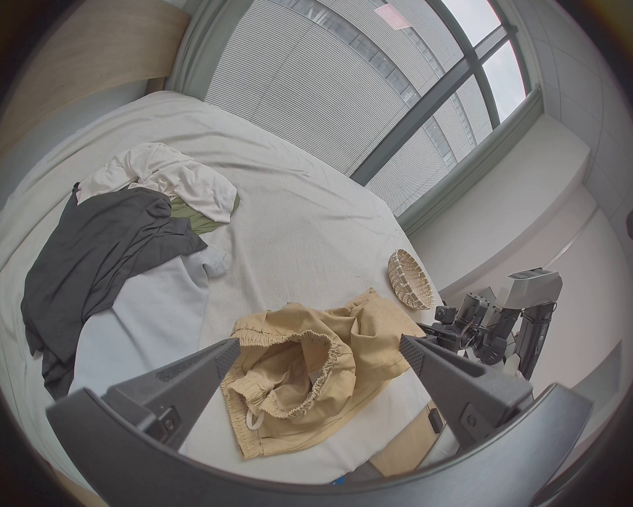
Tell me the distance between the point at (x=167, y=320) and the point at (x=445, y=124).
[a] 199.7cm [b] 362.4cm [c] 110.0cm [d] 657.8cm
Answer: a
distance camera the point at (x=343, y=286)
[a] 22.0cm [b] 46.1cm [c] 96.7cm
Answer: b
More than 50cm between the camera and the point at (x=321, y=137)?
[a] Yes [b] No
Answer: a
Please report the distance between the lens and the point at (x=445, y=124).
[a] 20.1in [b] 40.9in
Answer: b
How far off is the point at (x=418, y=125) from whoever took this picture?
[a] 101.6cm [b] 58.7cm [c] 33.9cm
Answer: a
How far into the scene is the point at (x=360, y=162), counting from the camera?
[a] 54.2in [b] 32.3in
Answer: a
